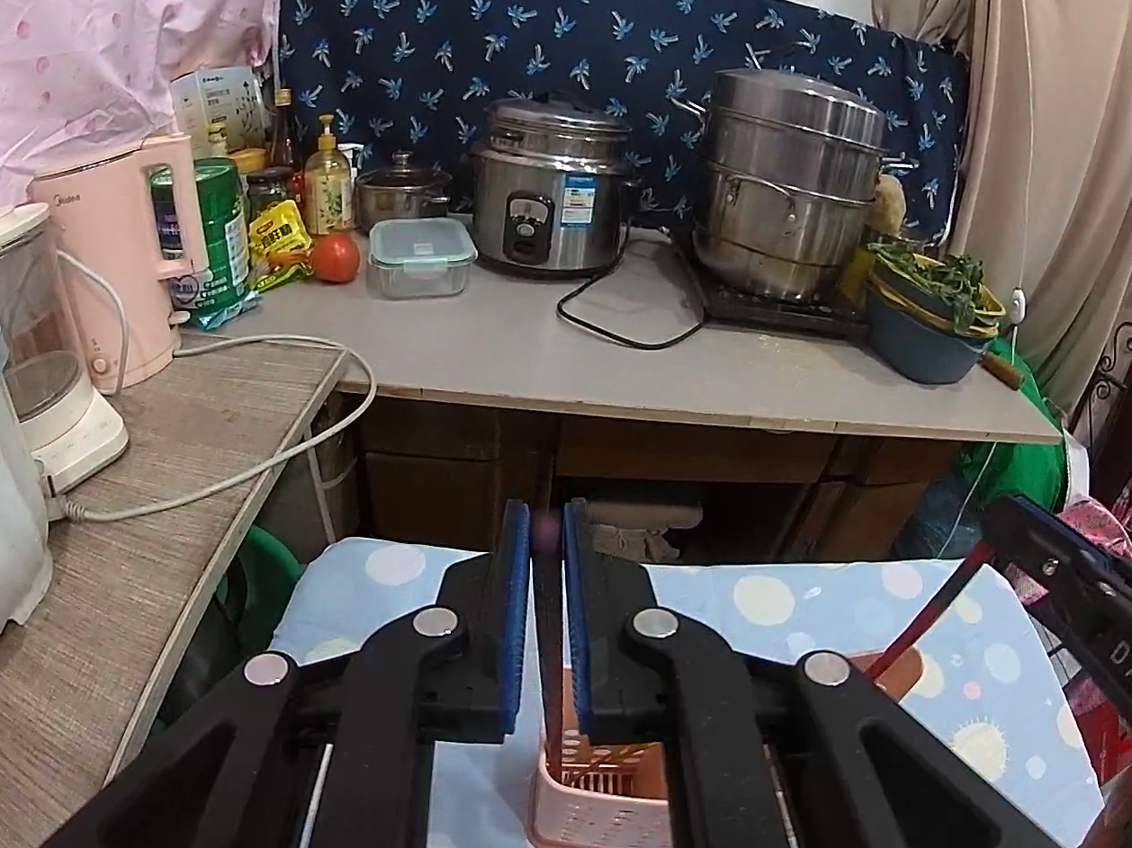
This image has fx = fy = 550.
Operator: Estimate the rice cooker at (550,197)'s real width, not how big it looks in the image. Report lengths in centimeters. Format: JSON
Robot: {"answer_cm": 24.7}
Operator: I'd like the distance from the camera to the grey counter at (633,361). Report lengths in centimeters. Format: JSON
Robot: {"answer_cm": 66.0}
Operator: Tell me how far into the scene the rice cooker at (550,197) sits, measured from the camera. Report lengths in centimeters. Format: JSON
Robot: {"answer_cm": 76.4}
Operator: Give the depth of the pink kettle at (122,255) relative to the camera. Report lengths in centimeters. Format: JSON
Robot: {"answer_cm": 42.2}
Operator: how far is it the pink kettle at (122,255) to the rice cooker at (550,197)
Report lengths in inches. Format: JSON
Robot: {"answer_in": 22.1}
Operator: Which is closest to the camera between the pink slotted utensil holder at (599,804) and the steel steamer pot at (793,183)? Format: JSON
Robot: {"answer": "pink slotted utensil holder"}
